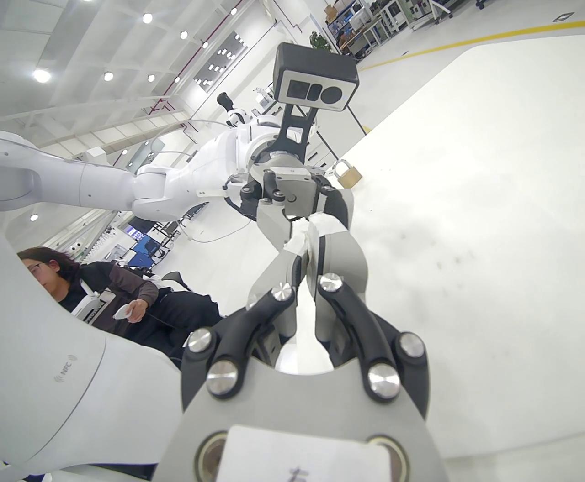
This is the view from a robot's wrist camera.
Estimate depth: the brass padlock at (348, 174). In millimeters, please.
446 millimeters.
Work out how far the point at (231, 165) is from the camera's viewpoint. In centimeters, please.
31.9 centimeters.
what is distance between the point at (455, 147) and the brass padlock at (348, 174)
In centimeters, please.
18.1 centimeters.
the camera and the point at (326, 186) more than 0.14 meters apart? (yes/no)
Yes.
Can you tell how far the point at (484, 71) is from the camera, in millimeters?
384 millimeters.
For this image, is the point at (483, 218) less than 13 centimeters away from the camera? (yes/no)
No.
